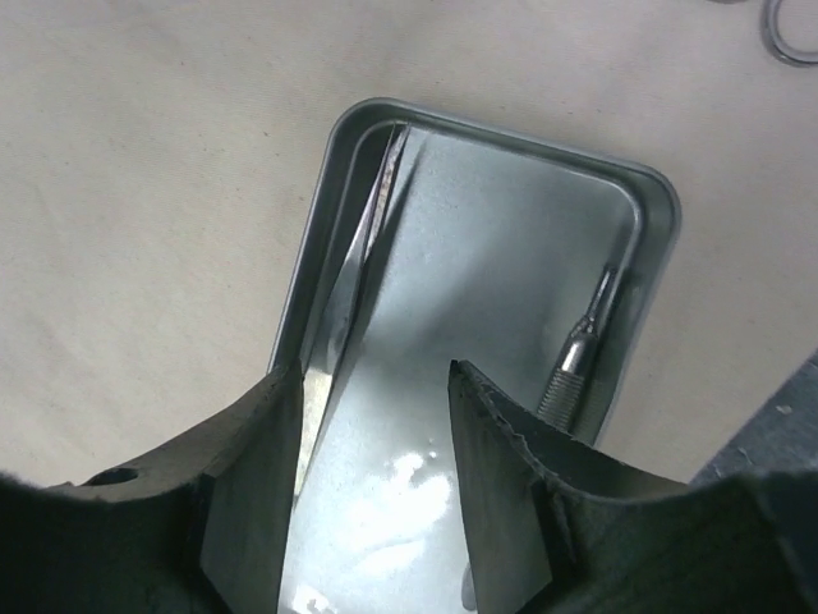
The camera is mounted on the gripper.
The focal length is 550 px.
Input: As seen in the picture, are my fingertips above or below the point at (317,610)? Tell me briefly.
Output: The fingertips appear above the point at (317,610) in the picture.
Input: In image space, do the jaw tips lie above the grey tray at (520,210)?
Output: no
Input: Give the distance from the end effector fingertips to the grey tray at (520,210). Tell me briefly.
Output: roughly 6 cm
